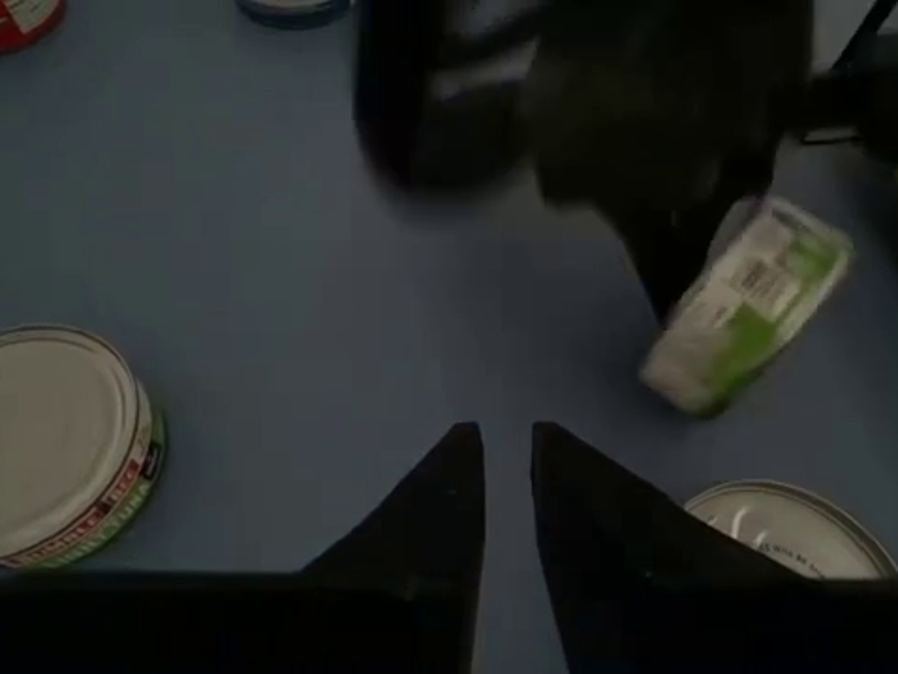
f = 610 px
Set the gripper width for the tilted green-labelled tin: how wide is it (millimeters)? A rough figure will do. 34 millimeters
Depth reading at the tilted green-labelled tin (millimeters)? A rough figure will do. 188 millimeters
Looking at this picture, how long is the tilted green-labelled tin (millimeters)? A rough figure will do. 76 millimeters
